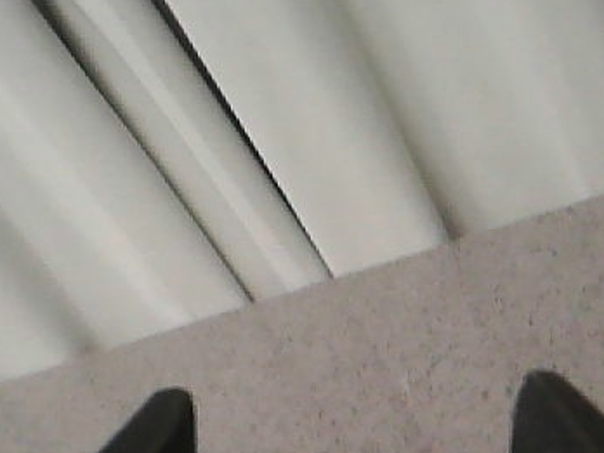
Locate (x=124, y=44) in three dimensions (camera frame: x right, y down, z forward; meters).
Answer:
(-0.118, -0.122, 0.575)

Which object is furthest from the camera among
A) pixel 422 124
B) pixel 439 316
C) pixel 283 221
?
pixel 283 221

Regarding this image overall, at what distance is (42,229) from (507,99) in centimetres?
39.8

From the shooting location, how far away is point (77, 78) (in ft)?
2.023

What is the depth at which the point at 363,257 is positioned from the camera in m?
0.624

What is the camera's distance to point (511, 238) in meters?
0.565

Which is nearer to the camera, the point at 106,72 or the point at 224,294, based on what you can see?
the point at 106,72

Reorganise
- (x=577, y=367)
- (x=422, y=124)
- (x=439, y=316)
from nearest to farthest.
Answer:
(x=577, y=367) → (x=439, y=316) → (x=422, y=124)

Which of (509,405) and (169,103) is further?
(169,103)

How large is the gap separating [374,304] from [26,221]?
316 mm

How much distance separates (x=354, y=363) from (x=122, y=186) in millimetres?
232

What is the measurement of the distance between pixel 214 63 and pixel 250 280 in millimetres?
189

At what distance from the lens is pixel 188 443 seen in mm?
105

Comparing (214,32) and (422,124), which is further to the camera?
(422,124)

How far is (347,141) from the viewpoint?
22.58 inches

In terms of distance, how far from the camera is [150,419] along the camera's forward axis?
103 millimetres

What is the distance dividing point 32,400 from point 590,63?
51.5 cm

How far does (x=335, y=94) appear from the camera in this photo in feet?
1.837

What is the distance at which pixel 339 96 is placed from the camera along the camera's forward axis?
1.839 ft

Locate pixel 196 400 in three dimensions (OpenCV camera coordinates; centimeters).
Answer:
(-7.2, 12.0, 59.6)

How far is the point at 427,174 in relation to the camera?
1.967 feet

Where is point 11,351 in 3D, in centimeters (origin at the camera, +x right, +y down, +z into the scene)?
(-25.3, 10.9, 76.6)

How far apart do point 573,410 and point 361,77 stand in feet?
1.578
